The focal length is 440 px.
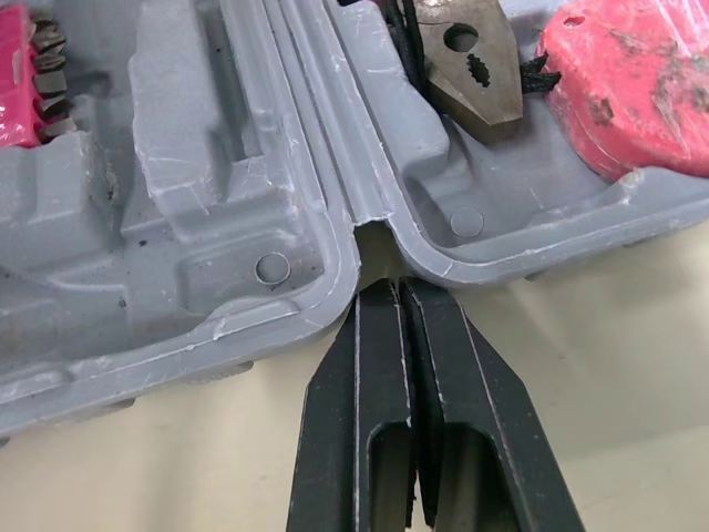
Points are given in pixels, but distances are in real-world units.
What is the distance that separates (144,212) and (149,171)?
0.57 inches

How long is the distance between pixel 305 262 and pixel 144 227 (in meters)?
0.039

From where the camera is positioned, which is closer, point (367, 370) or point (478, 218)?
point (367, 370)

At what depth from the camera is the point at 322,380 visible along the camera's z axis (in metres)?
0.065

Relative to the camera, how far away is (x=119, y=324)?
0.312ft

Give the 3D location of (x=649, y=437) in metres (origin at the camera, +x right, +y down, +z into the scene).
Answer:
(0.063, 0.037, 0.093)

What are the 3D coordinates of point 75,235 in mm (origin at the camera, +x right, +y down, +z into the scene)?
(-61, -6, 94)

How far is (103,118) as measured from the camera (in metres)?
0.112

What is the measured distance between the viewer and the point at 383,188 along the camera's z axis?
0.280 ft

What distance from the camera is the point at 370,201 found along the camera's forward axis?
0.085m

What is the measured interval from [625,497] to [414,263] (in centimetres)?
6.6

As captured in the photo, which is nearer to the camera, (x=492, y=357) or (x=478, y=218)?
(x=492, y=357)

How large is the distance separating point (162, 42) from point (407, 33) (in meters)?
0.059

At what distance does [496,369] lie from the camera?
0.214 feet

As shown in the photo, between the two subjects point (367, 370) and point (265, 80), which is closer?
point (367, 370)

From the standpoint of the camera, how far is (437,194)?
98 mm

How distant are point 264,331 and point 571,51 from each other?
89 millimetres

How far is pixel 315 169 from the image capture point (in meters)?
0.089

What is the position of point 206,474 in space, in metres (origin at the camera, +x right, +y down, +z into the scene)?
(-0.032, 0.045, 0.093)

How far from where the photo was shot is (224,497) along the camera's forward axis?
9.2cm

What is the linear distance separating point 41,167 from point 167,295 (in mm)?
39
